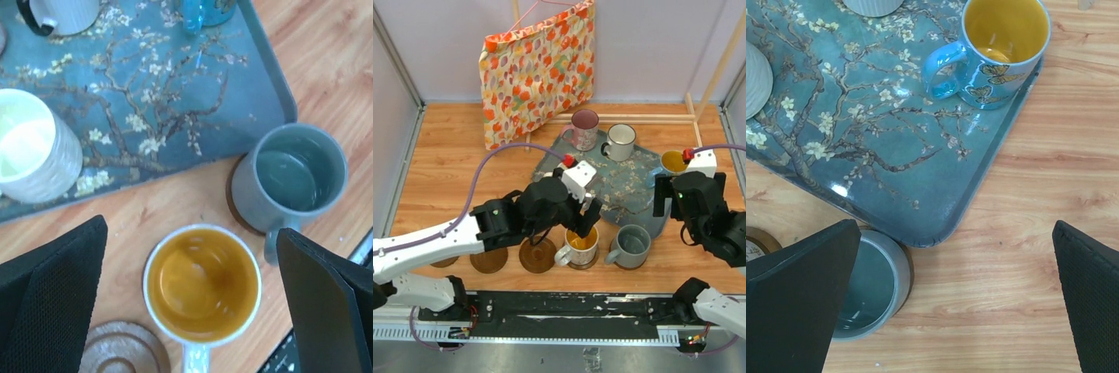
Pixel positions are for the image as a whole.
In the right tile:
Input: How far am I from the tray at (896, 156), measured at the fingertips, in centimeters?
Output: The gap from the gripper tips to the tray at (896, 156) is around 26 centimeters.
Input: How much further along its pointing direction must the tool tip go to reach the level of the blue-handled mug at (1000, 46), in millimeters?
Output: Along the tool axis, the blue-handled mug at (1000, 46) sits beyond the tool tip by 286 millimeters.
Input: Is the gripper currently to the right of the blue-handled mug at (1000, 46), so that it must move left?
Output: No
